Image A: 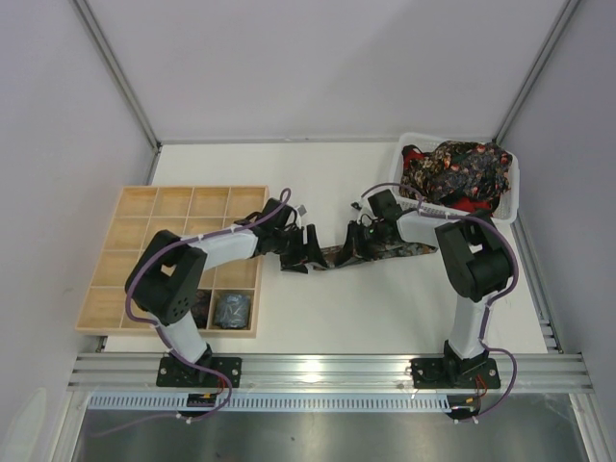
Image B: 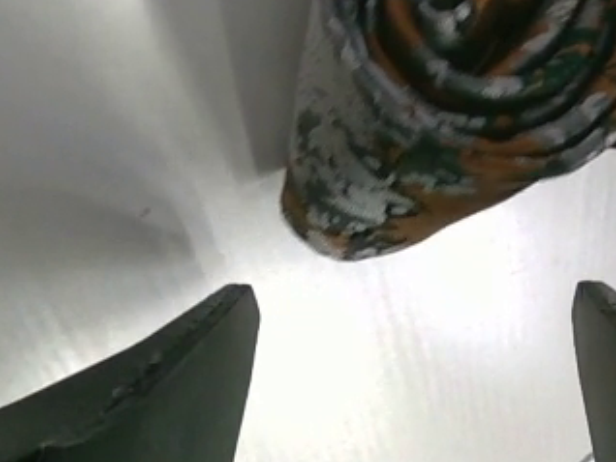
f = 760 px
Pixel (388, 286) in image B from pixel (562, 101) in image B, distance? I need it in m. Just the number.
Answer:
0.085
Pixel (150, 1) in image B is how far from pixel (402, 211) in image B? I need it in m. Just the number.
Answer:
0.057
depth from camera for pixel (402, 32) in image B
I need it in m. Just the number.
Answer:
0.126
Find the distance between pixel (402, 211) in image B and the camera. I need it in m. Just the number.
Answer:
0.143
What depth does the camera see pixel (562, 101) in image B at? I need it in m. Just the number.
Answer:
0.126
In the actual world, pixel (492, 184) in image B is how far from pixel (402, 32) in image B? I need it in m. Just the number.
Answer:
0.031
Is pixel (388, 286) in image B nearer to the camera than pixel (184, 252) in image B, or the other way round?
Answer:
pixel (184, 252) in image B
